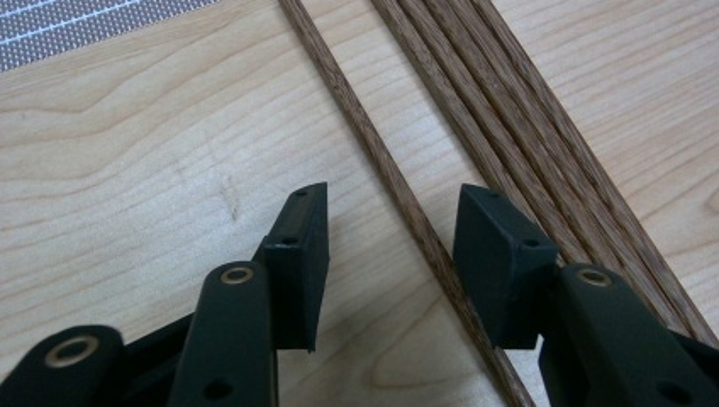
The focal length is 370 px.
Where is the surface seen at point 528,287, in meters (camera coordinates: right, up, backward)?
(0.033, -0.016, -0.071)

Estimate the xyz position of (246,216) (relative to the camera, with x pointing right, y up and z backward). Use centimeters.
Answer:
(-3.5, -0.4, -11.3)

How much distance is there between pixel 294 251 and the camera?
71mm

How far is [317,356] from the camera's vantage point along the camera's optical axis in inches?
3.98

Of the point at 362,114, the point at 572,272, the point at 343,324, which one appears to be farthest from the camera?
the point at 362,114

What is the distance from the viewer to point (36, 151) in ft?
0.391

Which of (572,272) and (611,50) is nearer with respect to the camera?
(572,272)

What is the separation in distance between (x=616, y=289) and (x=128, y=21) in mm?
171

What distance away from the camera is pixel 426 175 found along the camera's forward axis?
11.8 centimetres

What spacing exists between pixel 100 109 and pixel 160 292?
68 mm

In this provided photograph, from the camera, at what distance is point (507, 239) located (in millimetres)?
71

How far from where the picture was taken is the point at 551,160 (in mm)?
115

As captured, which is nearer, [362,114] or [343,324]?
[343,324]

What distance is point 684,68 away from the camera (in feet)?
0.436

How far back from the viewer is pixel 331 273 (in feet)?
0.355

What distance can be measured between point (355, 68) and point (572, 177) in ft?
0.263

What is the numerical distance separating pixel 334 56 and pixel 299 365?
0.335 feet

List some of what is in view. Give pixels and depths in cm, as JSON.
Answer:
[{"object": "single chopstick", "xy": [373, 160], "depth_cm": 11.9}]
